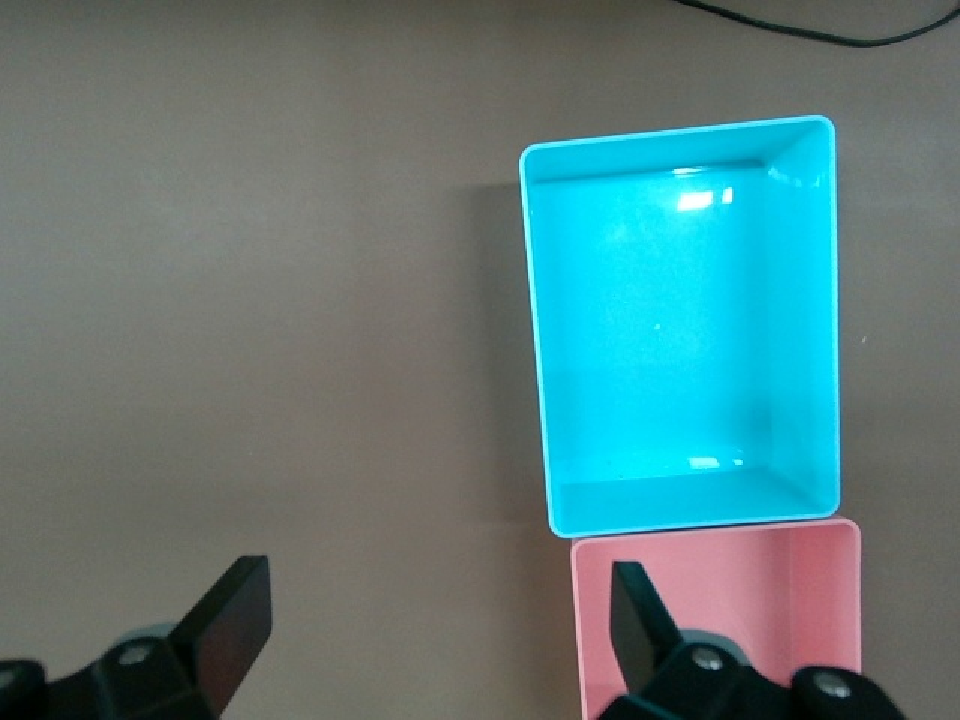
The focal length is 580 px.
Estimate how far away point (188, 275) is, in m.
0.563
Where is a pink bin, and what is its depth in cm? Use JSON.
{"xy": [774, 588], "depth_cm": 58.2}
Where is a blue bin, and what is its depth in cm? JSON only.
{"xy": [681, 246], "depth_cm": 54.1}
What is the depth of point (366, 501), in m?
0.590
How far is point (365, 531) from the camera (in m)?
0.595
